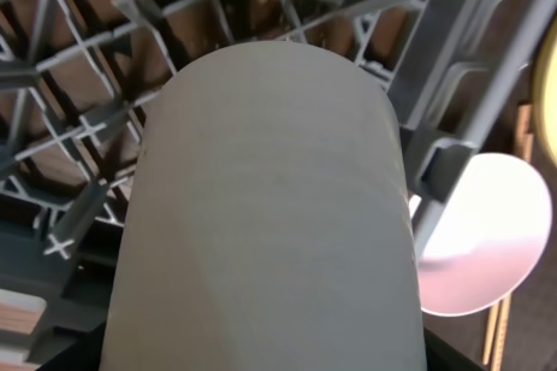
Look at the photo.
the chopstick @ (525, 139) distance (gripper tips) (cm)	29
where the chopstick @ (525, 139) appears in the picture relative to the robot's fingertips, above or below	above
